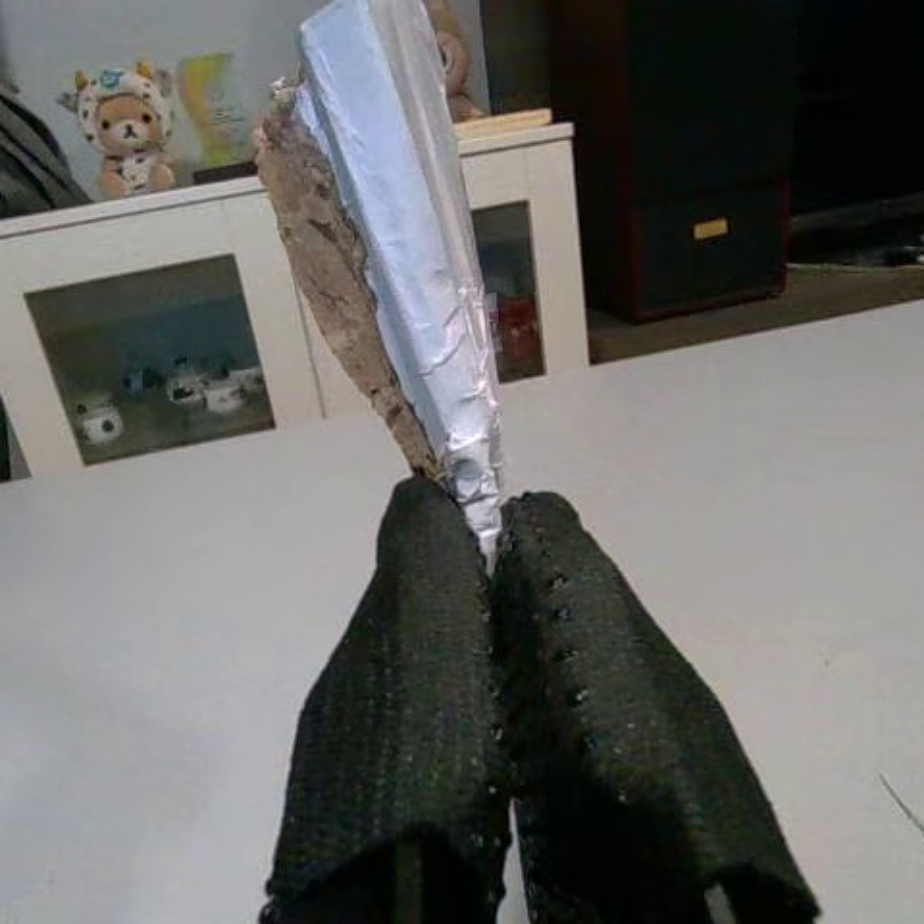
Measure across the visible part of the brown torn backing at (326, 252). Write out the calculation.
True size ~ 4.2 cm
Endpoints: (276, 106), (385, 423)
Size in pixels = sqrt((385 - 276)**2 + (423 - 106)**2) = 335 px
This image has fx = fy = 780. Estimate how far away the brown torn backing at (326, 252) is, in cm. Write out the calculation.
Distance = focal length * true size / size in pixels = 780 * 4.2 / 335 = 9.8 cm
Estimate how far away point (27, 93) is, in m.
1.07
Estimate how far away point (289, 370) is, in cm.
94.8
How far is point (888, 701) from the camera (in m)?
0.27
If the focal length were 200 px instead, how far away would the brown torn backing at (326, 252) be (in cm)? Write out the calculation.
Distance = focal length * true size / size in pixels = 200 * 4.2 / 335 = 2.5 cm
